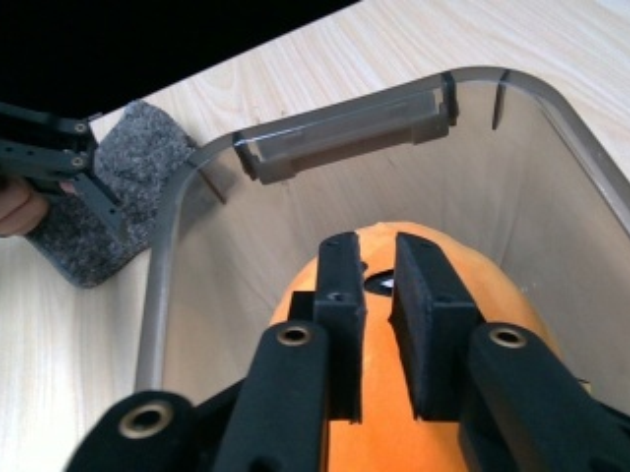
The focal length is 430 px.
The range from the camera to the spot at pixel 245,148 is 19.1 centimetres.
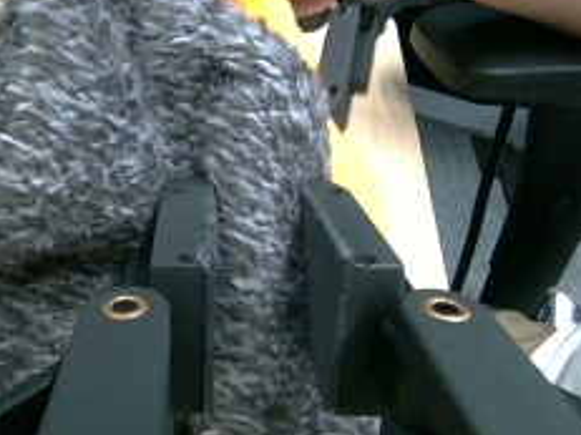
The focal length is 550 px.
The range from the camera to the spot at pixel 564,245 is 51.5 centimetres.
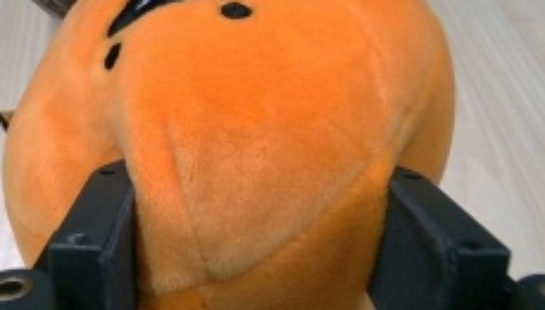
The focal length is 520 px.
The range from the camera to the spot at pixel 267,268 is 7.9 centimetres.
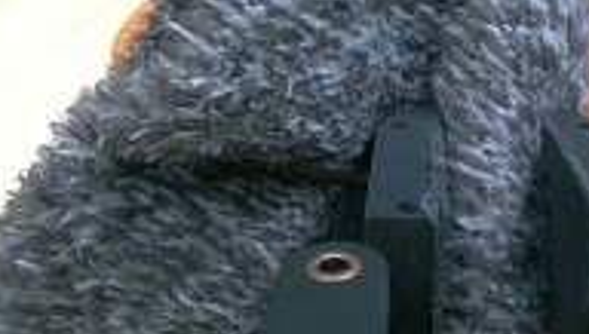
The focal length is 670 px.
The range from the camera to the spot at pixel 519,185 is 8.9 centimetres.
